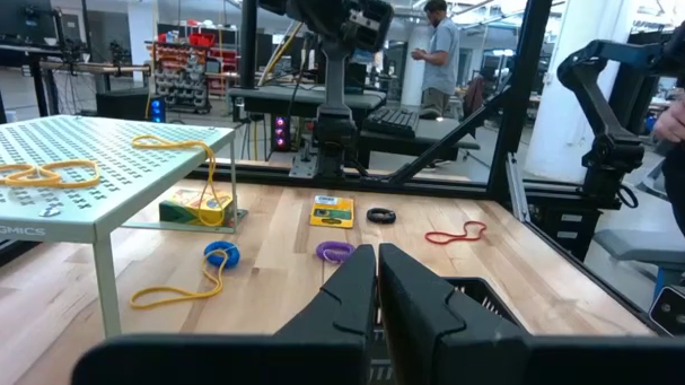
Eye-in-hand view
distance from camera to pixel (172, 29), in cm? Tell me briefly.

Along the camera's viewing axis, pixel (172, 29) is 397.1 centimeters out.

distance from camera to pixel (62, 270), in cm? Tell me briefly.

Along the camera's viewing axis, pixel (62, 270) is 41.3 centimeters out.

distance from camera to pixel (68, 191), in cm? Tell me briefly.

Along the camera's viewing axis, pixel (68, 191) is 23.5 centimeters out.

